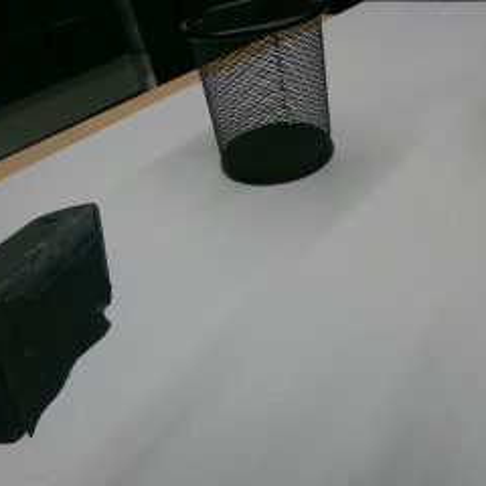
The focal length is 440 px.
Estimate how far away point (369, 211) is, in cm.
25.8
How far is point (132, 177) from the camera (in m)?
0.339
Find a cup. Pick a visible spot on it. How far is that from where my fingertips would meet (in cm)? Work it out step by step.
Where the fingertips would meet: pixel (314, 250), depth ~ 11.2 cm
Cup: pixel (256, 37), depth ~ 23.6 cm
Forward = object depth - fingertip depth = 23.6 - 11.2 = 12.4 cm
Right of the fingertips ~ -2.0 cm
Down from the fingertips ~ -11.3 cm
Total distance = sqrt(forward**2 + right**2 + down**2) = sqrt(12.4**2 + (-2.0)**2 + (-11.3)**2) = 16.9 cm
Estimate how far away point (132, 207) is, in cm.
30.5
